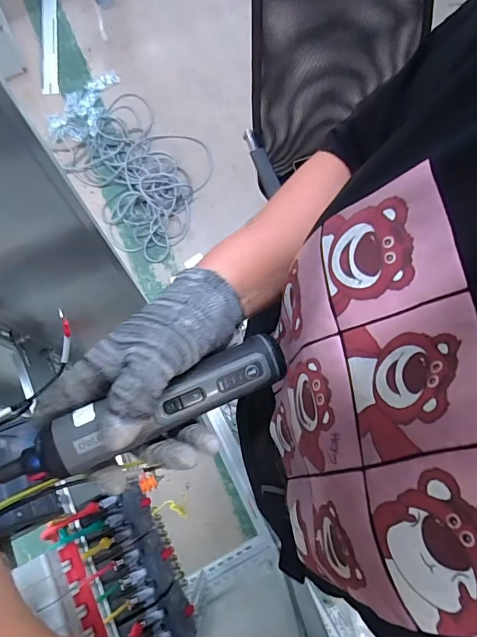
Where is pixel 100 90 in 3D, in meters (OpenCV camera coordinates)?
(-0.553, -0.909, 1.677)

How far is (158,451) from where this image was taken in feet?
0.85

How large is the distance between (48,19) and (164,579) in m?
2.11

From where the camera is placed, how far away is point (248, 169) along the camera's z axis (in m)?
1.62

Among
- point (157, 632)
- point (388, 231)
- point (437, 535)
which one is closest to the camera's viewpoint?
point (437, 535)

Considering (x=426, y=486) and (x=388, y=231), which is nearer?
(x=426, y=486)

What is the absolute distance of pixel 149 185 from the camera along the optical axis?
59.96 inches

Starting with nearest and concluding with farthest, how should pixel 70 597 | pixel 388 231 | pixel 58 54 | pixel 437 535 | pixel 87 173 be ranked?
pixel 437 535, pixel 388 231, pixel 70 597, pixel 87 173, pixel 58 54

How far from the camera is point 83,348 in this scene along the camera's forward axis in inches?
34.67

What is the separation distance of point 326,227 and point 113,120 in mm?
1651

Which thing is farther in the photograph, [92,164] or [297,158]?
[92,164]

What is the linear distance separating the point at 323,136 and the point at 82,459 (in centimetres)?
104.8

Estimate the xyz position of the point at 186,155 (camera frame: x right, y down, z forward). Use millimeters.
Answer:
(-198, -618, 1590)

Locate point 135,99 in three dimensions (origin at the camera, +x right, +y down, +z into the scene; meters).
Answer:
(-0.410, -0.868, 1.667)

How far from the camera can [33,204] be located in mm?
479

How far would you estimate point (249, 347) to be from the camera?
0.27 m

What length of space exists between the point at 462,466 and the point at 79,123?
180.8cm

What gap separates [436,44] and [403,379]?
213 mm

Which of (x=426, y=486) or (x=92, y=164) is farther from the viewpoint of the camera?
(x=92, y=164)

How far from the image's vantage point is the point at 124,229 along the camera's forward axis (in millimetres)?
1493

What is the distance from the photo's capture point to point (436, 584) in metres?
0.16

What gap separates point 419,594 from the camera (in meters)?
0.17

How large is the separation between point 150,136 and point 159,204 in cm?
32.6
